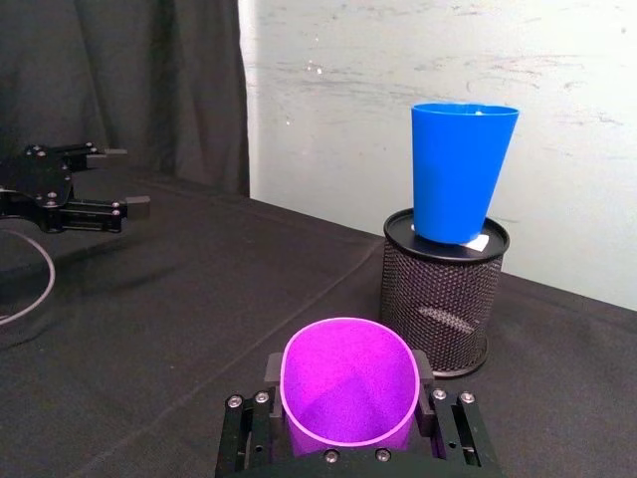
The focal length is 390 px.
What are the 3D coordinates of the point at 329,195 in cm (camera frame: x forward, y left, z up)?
(90.6, -2.8, 10.2)

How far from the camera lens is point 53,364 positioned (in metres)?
0.28

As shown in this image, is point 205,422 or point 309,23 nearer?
point 205,422

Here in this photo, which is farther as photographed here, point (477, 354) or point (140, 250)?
point (140, 250)

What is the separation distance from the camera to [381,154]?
79.4 cm

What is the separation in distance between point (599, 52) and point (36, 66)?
867 mm

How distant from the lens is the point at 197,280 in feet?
1.30

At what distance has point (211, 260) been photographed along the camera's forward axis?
437 millimetres

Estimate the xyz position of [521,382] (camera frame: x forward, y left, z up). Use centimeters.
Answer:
(27.6, -14.4, -10.2)

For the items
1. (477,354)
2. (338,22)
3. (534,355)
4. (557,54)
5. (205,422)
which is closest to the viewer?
(205,422)

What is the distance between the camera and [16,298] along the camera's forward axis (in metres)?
0.35

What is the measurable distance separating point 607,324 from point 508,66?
1.457 feet

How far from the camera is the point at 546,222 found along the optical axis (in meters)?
0.66

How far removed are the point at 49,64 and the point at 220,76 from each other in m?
0.32

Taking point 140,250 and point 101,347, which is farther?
point 140,250

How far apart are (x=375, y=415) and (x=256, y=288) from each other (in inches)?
9.15

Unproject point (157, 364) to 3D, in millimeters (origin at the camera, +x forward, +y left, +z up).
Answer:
(283, 116, -91)

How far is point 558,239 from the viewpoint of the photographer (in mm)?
654

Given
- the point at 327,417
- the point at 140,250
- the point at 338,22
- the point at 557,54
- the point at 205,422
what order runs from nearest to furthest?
1. the point at 327,417
2. the point at 205,422
3. the point at 140,250
4. the point at 557,54
5. the point at 338,22

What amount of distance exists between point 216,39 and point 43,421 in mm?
797

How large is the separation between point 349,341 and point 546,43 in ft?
2.03

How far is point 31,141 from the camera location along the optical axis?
67.7cm

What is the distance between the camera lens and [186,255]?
1.463 ft
